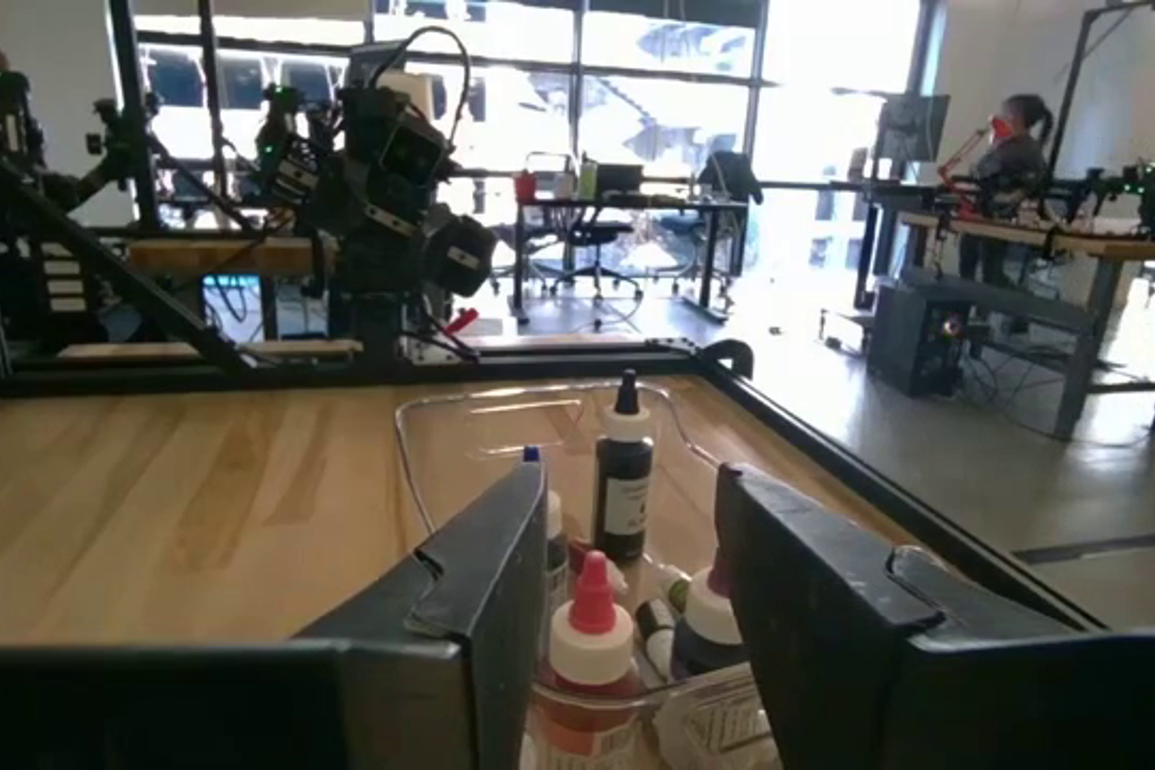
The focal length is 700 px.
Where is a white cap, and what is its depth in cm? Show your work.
Location: (709, 617)
Opposite edges: (695, 574), (718, 643)
Span in the image = sqrt((718 - 695)^2 + (643 - 574)^2) = 73 px
True span: about 2.4 cm
Depth = focal length * true span / span in the image = 700 * 2.4 / 73 = 23.0 cm
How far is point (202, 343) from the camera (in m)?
0.688
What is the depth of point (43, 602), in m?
0.375
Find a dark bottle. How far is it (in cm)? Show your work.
Location: (623, 456)
Opposite edges: (620, 561), (629, 371)
Span in the image = sqrt((629 - 620)^2 + (561 - 371)^2) = 190 px
True span: about 11.9 cm
Depth = focal length * true span / span in the image = 700 * 11.9 / 190 = 43.8 cm
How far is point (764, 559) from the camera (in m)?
0.088
